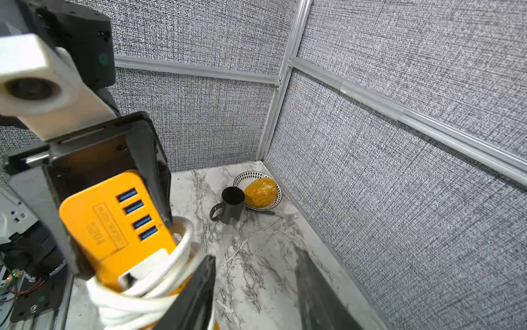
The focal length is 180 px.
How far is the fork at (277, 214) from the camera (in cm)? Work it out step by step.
Physical size: about 18.6 cm
Opposite edges: (253, 212), (298, 216)
Size in pixels = sqrt((298 - 253)^2 + (216 - 212)^2) = 45 px
Depth = focal length * physical size / size in pixels = 180 * 18.6 / 45 = 74.4 cm
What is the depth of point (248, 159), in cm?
102.6
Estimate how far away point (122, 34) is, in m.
0.513
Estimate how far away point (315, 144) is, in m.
0.750
